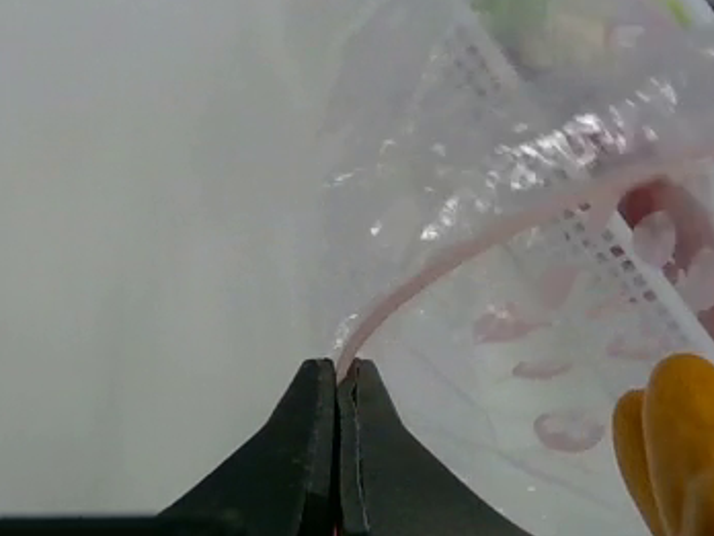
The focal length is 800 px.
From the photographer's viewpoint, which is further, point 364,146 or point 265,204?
point 364,146

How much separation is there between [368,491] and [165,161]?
1.147 feet

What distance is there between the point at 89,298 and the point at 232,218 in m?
0.092

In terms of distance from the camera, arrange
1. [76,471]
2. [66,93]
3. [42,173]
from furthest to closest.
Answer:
[66,93] > [42,173] > [76,471]

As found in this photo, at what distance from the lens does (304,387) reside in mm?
130

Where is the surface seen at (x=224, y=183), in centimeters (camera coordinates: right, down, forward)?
(-7.1, -4.5, 42.8)

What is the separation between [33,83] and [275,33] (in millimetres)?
160

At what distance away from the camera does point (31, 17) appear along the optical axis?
0.404 meters

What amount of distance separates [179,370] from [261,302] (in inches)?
2.37

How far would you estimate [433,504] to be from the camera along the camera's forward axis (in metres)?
0.085

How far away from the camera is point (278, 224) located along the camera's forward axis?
43.7cm

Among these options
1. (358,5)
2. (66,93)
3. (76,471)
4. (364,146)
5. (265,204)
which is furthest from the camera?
(358,5)

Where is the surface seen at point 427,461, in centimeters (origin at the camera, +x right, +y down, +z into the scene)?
(0.9, 2.4, 9.8)

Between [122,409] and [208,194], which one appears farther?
[208,194]

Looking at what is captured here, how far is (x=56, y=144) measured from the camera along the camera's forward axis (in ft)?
1.257

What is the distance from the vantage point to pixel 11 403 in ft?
1.069

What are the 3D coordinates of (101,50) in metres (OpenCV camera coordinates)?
(-0.135, -0.115, 0.419)

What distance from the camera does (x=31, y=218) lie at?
36.1 cm

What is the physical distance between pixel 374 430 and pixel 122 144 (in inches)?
12.96

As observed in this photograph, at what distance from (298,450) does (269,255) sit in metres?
0.330

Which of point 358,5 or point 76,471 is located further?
point 358,5

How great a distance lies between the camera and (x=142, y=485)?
342mm

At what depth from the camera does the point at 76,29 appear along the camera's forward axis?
0.415 m
